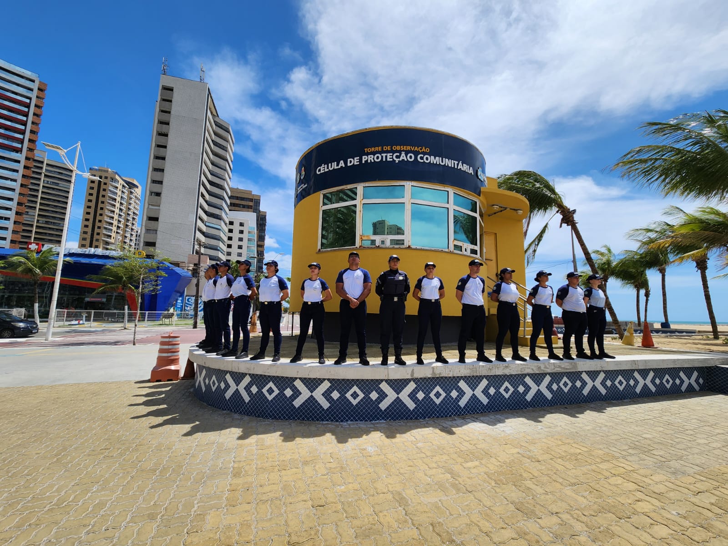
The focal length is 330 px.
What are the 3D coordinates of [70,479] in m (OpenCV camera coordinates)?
(-2.79, 1.96, 3.11)

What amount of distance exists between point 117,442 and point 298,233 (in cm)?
638

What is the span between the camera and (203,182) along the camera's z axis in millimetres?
74562

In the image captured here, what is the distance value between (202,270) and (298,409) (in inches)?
1627

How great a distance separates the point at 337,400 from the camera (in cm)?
471

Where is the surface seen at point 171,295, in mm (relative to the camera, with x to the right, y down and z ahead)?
(-24976, 2926, 42438)

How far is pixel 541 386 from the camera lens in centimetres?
548

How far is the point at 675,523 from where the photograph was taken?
2521 millimetres

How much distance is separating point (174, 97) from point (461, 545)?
90.9 metres

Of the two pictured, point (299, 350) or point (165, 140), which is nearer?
point (299, 350)

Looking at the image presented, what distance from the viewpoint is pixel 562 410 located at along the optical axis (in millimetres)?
5375

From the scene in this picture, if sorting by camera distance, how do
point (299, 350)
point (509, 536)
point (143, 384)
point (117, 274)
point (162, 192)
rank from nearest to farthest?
point (509, 536) → point (299, 350) → point (143, 384) → point (117, 274) → point (162, 192)

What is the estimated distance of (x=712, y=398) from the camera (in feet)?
20.7

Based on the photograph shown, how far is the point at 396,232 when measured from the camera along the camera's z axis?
25.4ft

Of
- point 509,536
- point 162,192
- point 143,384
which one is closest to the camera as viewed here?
point 509,536

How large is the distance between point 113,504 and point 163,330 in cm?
2730

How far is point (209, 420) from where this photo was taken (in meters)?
4.78

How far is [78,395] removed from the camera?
250 inches

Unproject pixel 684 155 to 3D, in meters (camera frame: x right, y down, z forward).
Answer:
(8.41, -3.09, 8.58)

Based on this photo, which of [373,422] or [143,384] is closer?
[373,422]

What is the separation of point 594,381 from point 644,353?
2.87 m

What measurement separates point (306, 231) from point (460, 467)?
681cm
